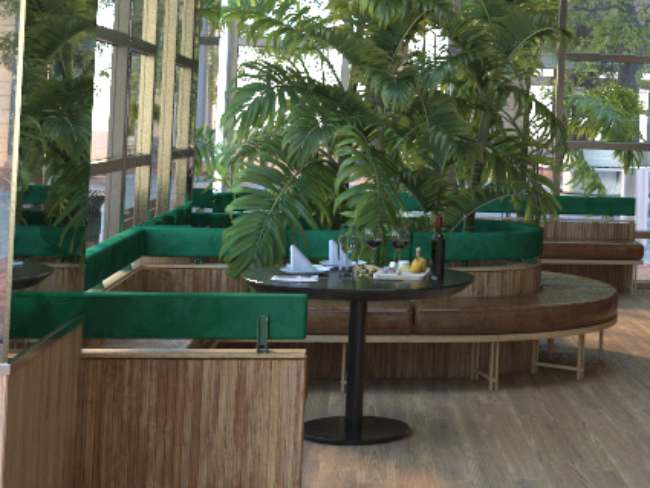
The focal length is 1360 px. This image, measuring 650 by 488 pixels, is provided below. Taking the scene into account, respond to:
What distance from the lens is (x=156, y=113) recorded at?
8.14 meters

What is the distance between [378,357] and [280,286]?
1956mm

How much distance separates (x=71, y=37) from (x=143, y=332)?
3.73ft

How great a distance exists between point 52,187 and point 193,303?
0.82m

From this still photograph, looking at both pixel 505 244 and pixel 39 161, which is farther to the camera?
pixel 505 244

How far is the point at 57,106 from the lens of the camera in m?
4.61

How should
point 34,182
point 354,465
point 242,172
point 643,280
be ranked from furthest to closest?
point 643,280
point 242,172
point 354,465
point 34,182

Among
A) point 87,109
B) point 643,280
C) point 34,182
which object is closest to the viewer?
point 34,182

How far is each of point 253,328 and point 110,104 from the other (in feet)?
10.1

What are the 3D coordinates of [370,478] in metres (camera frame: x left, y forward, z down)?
(-0.21, 5.94, 0.97)

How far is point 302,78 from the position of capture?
859 centimetres

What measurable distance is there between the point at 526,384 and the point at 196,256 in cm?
201

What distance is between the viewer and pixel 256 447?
5.25m

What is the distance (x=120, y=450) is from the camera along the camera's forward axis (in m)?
5.26

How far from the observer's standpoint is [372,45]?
838 cm

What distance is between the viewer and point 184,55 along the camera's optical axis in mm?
8100

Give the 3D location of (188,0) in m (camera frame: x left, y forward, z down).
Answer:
(0.78, 8.07, -1.40)

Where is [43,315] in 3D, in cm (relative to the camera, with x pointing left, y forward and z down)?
(86, 463, 21)

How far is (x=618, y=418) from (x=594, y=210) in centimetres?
537

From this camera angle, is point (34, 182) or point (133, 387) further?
point (133, 387)

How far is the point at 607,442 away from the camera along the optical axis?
648cm

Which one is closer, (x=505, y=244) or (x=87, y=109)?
(x=87, y=109)

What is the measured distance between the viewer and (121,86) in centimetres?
806
